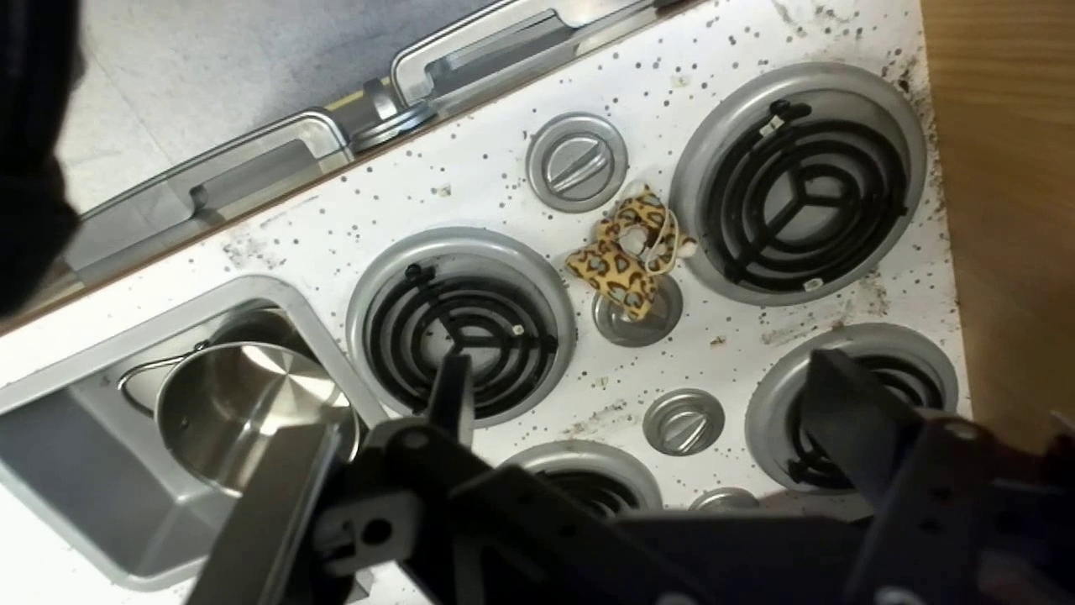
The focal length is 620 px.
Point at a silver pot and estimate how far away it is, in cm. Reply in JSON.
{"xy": [248, 385], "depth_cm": 41.2}
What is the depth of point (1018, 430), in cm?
36.3
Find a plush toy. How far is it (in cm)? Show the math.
Location: (640, 244)
Opposite edges: (601, 292), (673, 214)
Size in the image = √((673 - 601)² + (292 - 214)²) = 106 px
True size ≈ 5.8 cm
Distance = focal length · true size / size in the image = 620 · 5.8 / 106 = 33.9 cm
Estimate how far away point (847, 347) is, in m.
0.38
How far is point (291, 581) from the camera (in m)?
0.08
